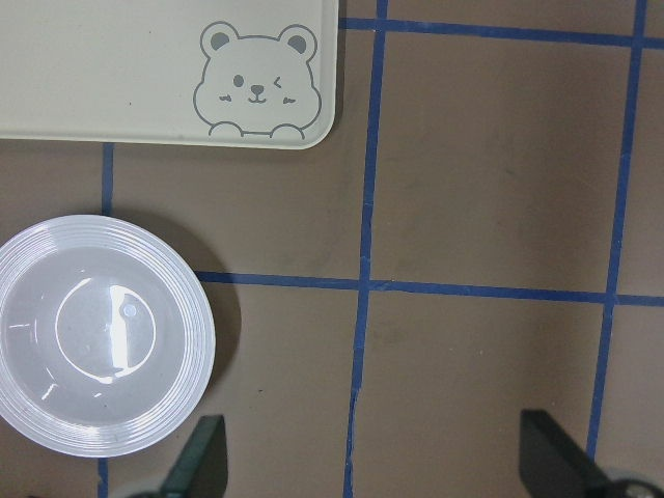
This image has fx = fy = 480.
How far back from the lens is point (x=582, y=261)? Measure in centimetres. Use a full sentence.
Measured from the camera, point (x=582, y=261) is 45.9 centimeters away.
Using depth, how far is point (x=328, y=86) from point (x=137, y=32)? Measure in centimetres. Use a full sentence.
The Euclidean distance from point (x=328, y=86) to point (x=137, y=32) measures 17.9 centimeters.
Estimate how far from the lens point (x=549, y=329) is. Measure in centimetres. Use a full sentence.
The z-distance from the camera to point (x=549, y=329) is 46.6 centimeters.
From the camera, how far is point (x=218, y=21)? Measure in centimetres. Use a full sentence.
Point (x=218, y=21) lies at roughly 43.1 centimeters from the camera.
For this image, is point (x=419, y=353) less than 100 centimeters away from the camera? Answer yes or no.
yes
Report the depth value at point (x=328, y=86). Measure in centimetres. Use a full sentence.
Seen from the camera, point (x=328, y=86) lies at a depth of 43.7 centimeters.
